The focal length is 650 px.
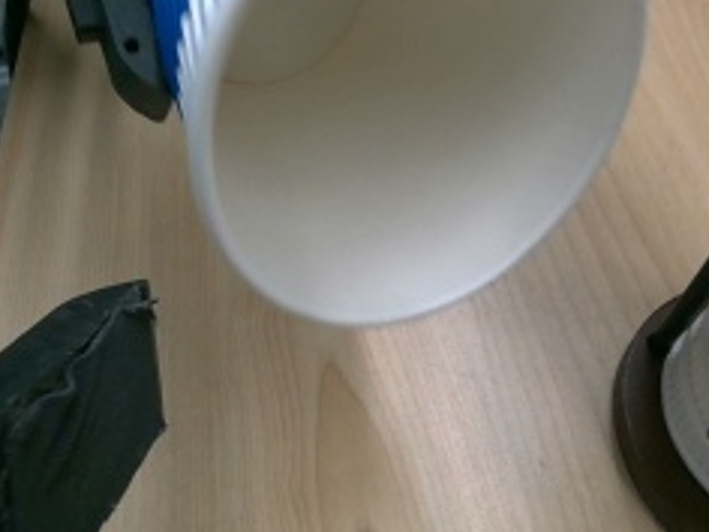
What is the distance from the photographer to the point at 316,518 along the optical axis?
0.19 m

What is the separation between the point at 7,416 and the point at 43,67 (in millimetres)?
299

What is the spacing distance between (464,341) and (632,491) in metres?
0.07

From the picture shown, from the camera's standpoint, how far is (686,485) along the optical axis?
18.6 centimetres

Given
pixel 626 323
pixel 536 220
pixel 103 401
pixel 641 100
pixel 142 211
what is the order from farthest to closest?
pixel 641 100 → pixel 142 211 → pixel 626 323 → pixel 536 220 → pixel 103 401

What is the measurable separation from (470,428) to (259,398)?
0.228 ft

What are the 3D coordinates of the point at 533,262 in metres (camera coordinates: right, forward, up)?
(0.069, 0.247, 0.001)

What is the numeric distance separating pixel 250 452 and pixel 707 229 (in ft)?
0.64

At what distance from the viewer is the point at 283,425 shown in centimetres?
21.0

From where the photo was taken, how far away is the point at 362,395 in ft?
0.71

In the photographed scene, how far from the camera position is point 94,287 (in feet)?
0.79

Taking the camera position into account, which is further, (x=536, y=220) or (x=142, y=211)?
(x=142, y=211)

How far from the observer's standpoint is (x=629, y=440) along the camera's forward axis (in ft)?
0.65

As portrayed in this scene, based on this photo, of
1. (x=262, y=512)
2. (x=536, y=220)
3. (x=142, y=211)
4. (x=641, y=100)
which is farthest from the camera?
(x=641, y=100)

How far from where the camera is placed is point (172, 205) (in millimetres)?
265

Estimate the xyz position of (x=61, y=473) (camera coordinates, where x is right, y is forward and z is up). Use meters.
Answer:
(-0.030, 0.068, -0.021)

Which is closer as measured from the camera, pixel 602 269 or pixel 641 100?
pixel 602 269

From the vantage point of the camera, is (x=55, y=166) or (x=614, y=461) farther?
(x=55, y=166)

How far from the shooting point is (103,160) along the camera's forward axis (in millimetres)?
279

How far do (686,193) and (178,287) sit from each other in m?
0.21

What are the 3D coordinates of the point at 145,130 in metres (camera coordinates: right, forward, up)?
(-0.091, 0.289, 0.059)

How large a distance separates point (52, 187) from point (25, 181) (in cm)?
1.3

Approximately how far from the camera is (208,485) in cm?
20.0
